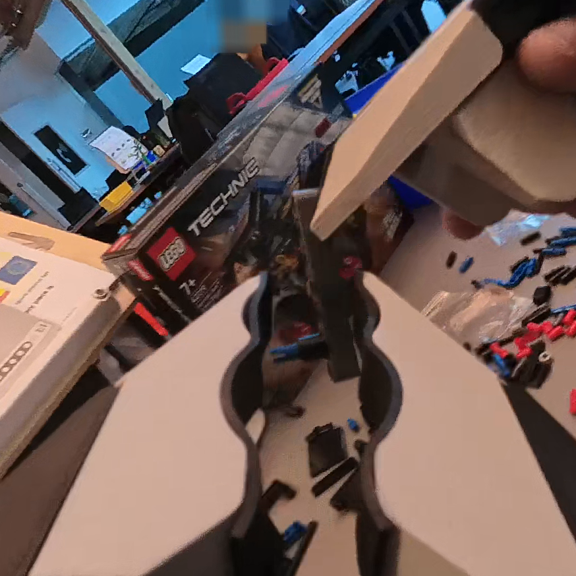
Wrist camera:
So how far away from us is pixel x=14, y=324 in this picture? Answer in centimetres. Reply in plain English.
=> It's about 41.9 centimeters away.
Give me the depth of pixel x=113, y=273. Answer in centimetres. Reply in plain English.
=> Roughly 44.8 centimeters from the viewpoint.
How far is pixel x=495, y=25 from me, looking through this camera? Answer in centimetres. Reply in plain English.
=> The camera is 13.2 centimeters from pixel x=495, y=25.
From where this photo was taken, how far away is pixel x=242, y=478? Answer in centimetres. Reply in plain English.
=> Somewhere near 7.4 centimeters.
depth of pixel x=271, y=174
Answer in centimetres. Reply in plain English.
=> Approximately 46.6 centimeters.
